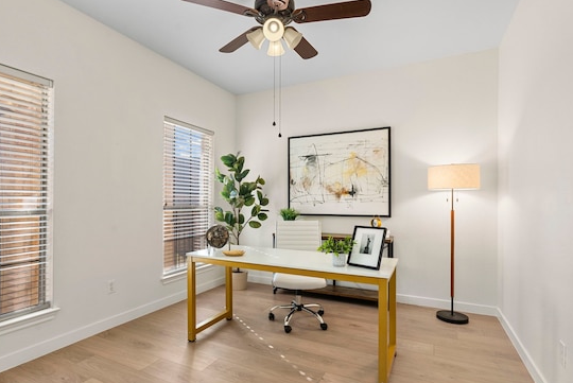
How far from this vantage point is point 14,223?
2.17 metres

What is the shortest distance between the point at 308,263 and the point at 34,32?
272cm

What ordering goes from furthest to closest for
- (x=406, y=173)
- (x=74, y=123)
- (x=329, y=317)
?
(x=406, y=173) → (x=329, y=317) → (x=74, y=123)

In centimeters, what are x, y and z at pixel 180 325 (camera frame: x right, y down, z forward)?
(-103, 131, 289)

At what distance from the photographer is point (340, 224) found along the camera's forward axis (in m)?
4.03

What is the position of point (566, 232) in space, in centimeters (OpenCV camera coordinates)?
(151, 23, 172)

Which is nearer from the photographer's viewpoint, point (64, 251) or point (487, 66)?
point (64, 251)

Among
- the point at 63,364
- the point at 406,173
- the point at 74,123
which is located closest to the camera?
the point at 63,364

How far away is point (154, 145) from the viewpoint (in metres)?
3.32

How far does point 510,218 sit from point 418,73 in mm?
1883

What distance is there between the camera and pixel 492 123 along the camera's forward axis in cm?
338

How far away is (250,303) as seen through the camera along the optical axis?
11.7 feet

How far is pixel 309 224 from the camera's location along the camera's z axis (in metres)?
3.48

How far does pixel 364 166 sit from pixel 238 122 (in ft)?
6.83

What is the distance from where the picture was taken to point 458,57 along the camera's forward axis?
3513 mm

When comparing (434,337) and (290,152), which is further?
(290,152)

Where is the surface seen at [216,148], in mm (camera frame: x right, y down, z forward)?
(-1004, -619, 4344)

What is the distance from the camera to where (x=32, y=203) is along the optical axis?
7.44 ft

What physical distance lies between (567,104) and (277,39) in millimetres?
1718

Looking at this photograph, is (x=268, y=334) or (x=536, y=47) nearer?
(x=536, y=47)

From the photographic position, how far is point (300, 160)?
424 centimetres

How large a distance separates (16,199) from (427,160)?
393cm

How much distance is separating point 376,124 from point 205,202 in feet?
8.11
